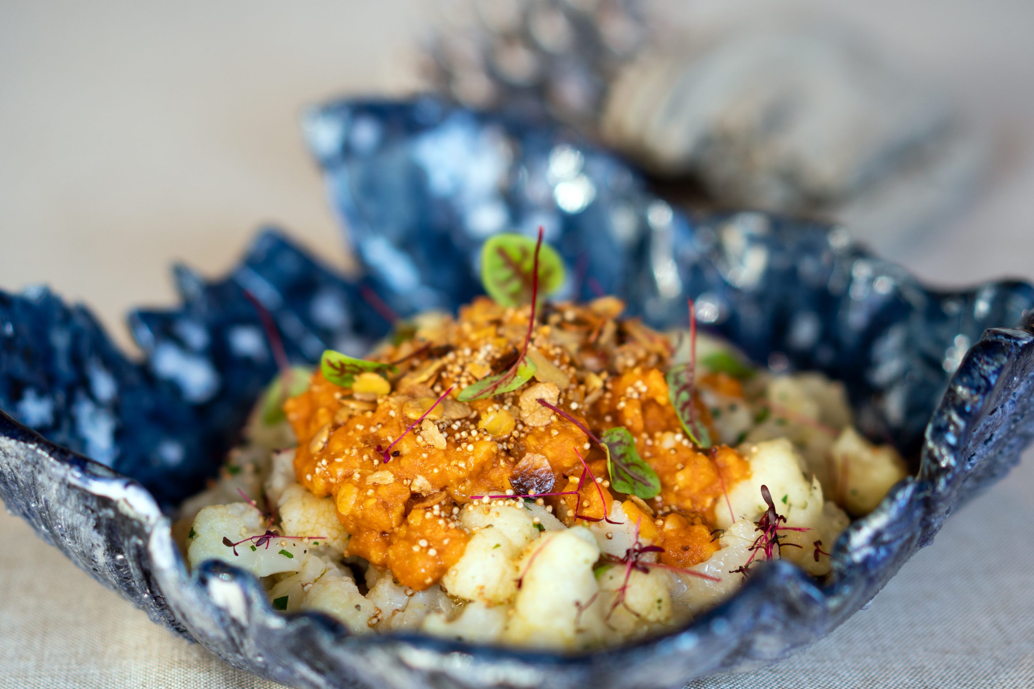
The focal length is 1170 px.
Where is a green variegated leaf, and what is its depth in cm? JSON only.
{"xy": [687, 404], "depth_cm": 19.8}
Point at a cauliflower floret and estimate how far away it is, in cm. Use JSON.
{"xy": [787, 503], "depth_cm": 19.2}
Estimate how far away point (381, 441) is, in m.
0.187
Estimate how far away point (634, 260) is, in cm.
27.7
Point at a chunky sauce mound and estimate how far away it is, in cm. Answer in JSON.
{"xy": [505, 434], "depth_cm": 18.9}
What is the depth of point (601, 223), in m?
0.282
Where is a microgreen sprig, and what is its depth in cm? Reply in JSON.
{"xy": [522, 359], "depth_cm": 19.3}
